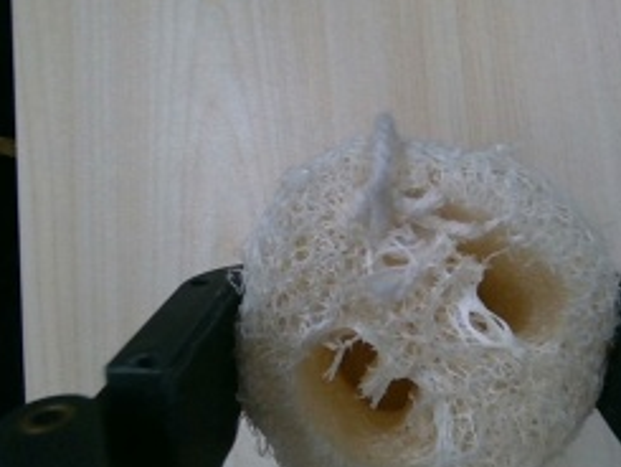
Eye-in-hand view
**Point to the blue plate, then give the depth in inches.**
Not in view.

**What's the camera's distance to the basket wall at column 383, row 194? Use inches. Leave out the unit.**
Not in frame.

